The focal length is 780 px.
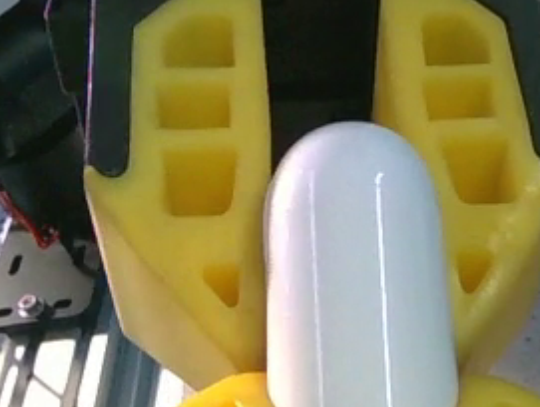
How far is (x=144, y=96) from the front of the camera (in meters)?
0.114

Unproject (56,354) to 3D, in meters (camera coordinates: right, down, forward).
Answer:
(-0.115, 0.081, 0.451)

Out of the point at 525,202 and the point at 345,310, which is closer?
the point at 345,310

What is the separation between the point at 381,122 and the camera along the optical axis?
0.122m

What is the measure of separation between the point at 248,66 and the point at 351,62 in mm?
46

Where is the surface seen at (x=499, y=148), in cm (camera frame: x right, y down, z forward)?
(3.3, -0.8, 11.1)

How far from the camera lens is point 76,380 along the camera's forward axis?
43.5cm

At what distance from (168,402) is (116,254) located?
0.315 metres

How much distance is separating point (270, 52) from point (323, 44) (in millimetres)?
11

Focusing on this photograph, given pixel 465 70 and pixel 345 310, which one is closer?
pixel 345 310

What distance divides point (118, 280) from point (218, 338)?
0.021 metres

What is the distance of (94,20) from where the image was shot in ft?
0.399

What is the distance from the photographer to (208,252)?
10.3 cm

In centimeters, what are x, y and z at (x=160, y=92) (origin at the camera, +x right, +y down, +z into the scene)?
(-1.6, -1.6, 11.5)

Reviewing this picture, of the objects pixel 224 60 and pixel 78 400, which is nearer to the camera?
pixel 224 60

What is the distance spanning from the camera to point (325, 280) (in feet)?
0.276

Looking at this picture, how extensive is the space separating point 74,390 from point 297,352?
0.372 metres

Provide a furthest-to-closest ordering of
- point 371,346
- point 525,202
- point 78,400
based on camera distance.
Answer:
point 78,400
point 525,202
point 371,346

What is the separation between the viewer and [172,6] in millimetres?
121

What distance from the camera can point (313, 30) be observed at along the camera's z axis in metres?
0.153

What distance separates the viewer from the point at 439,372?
0.081 metres

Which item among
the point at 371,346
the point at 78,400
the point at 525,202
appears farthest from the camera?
the point at 78,400

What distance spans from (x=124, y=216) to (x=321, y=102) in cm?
6.8
